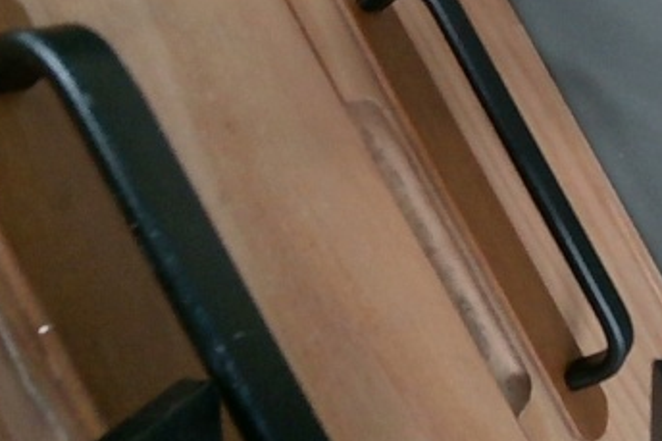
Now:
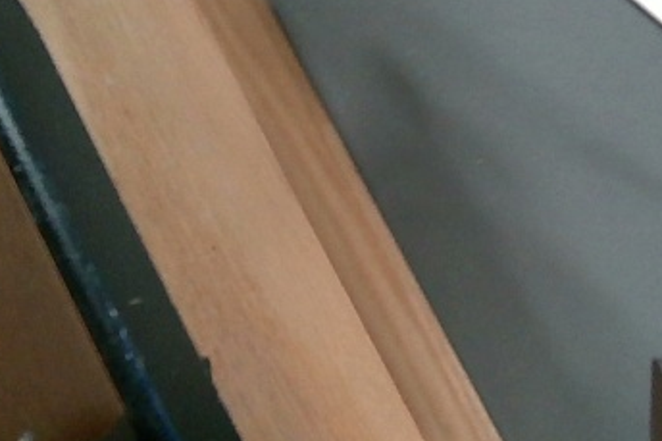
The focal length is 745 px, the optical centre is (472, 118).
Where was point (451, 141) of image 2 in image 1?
[654, 40]
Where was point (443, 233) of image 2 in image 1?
[643, 138]
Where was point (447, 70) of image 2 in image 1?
out of view
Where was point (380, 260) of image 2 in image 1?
[579, 166]
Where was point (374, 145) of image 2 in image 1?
[568, 46]
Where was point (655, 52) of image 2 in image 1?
out of view
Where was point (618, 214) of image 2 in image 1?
out of view
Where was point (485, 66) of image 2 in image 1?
out of view
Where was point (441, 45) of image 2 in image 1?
out of view
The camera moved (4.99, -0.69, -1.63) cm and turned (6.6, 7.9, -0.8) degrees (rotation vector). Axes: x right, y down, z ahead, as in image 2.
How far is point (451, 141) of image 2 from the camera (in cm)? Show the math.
Same point in image 1: (654, 40)
Lens distortion: small
Without the rotation = (654, 40) rotated by (-6.6, -7.9, 0.8) degrees = (548, 129)
Disparity in x = 548 - 451 = 97 px
Pixels from centre = 548 - 472 = 76 px
Depth = (focal length · move right - pixels from centre · move ahead) / disparity = (745 · 4.99 - 76 · (-1.63)) / 97 = (3717.55 - (-123.88)) / 97 = 3841.43 / 97 = 39.6 cm
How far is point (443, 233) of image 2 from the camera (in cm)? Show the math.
Same point in image 1: (643, 138)
Lens distortion: small
Without the rotation = (643, 138) rotated by (-6.6, -7.9, 0.8) degrees = (538, 225)
Disparity in x = 538 - 443 = 95 px
Pixels from centre = 538 - 472 = 66 px
Depth = (focal length · move right - pixels from centre · move ahead) / disparity = (745 · 4.99 - 66 · (-1.63)) / 95 = (3717.55 - (-107.58)) / 95 = 3825.13 / 95 = 40.3 cm
